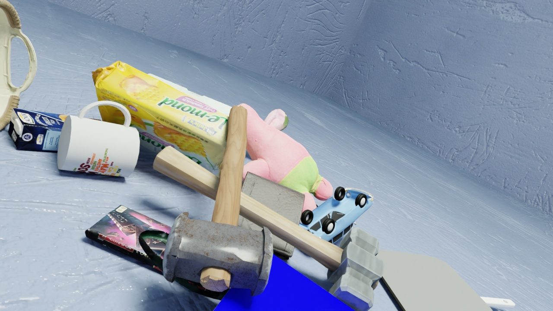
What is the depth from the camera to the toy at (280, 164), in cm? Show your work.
Edge pixels: (240, 103), (310, 210)
Actual span parallel to the image plane ~ 22.6 cm
Span in the image = sqrt((310 - 240)**2 + (210 - 103)**2) = 128 px
Focal length ~ 400 px
Depth = focal length * actual span / span in the image = 400 * 22.6 / 128 = 70.6 cm
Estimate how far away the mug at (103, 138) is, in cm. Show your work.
Edge pixels: (58, 140), (139, 140)
Actual span parallel to the image plane ~ 11.4 cm
Span in the image = 139 - 58 = 81 px
Depth = focal length * actual span / span in the image = 400 * 11.4 / 81 = 56.3 cm
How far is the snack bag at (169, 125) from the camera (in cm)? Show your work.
Edge pixels: (93, 81), (226, 137)
Actual span parallel to the image plane ~ 23.5 cm
Span in the image = sqrt((226 - 93)**2 + (137 - 81)**2) = 144 px
Depth = focal length * actual span / span in the image = 400 * 23.5 / 144 = 65.3 cm
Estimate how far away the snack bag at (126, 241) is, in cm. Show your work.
Edge pixels: (85, 234), (161, 269)
Actual span parallel to the image plane ~ 9.6 cm
Span in the image = sqrt((161 - 85)**2 + (269 - 234)**2) = 84 px
Depth = focal length * actual span / span in the image = 400 * 9.6 / 84 = 45.7 cm
